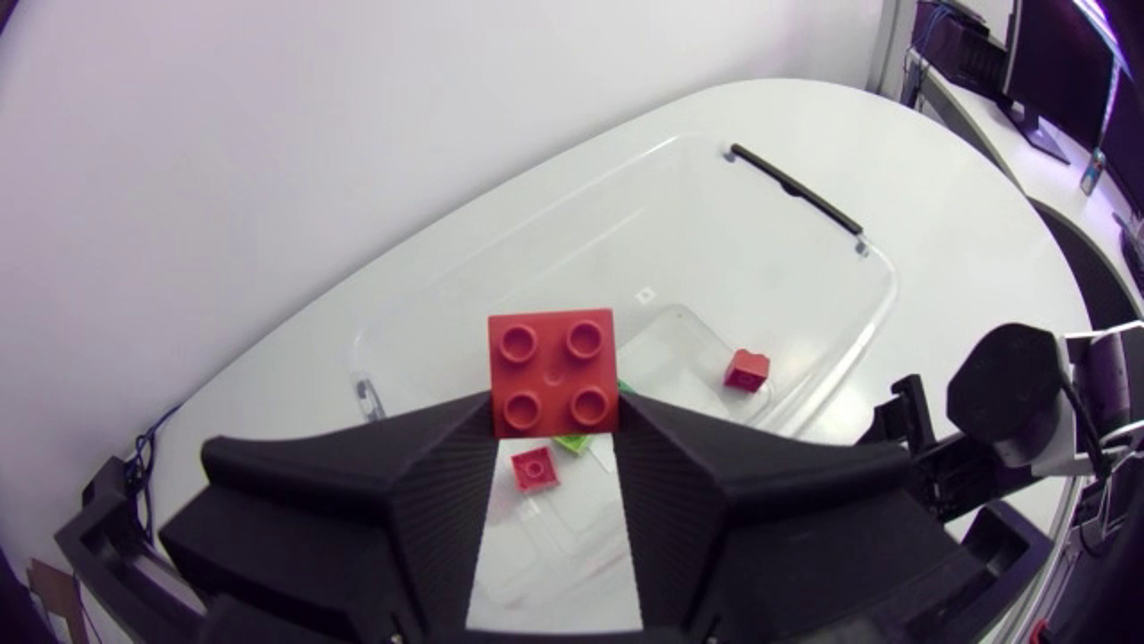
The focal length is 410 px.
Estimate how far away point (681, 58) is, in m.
0.575
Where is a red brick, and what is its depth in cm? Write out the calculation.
Position in the image: (556, 372)
Endpoints: (491, 376), (616, 371)
Span in pixels = sqrt((616 - 491)^2 + (376 - 371)^2) = 125 px
Real span: about 3.2 cm
Distance = focal length * real span / span in pixels = 410 * 3.2 / 125 = 10.5 cm
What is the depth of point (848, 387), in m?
0.301
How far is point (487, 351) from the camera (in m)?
0.275
